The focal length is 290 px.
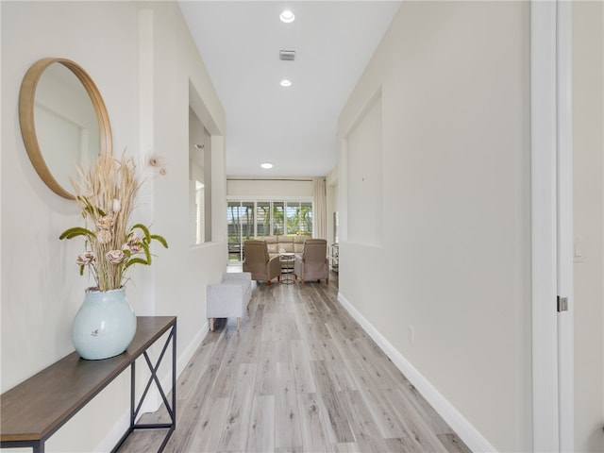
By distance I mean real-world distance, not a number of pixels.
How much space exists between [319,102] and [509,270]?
3.34m

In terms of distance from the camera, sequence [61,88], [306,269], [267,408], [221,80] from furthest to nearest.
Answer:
[306,269]
[221,80]
[267,408]
[61,88]

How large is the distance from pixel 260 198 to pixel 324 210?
6.72 feet

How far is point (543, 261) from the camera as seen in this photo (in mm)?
1111

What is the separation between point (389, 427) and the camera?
1628 millimetres

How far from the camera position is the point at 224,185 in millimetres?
4203

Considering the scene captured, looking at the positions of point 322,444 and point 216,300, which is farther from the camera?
point 216,300

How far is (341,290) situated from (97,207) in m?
3.70

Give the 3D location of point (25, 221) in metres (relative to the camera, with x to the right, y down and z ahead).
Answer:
(-0.95, -0.02, 0.99)

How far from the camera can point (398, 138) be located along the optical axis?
2354 mm

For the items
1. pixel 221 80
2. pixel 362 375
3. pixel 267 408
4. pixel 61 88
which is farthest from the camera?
pixel 221 80

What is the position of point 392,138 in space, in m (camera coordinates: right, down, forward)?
(0.78, -0.76, 2.48)

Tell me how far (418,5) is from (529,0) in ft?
3.52

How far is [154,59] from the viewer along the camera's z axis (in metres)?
1.80

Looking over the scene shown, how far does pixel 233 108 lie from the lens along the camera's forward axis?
4082 millimetres

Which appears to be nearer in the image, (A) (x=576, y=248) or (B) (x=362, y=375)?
(A) (x=576, y=248)

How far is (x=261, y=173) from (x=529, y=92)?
7.69m

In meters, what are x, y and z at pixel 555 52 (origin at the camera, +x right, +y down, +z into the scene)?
(0.97, -0.66, 1.10)

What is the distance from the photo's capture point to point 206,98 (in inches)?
124

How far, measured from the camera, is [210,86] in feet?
11.1

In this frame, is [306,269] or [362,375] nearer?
[362,375]

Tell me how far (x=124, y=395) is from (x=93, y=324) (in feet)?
2.53

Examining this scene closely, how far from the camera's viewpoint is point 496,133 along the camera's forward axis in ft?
4.32
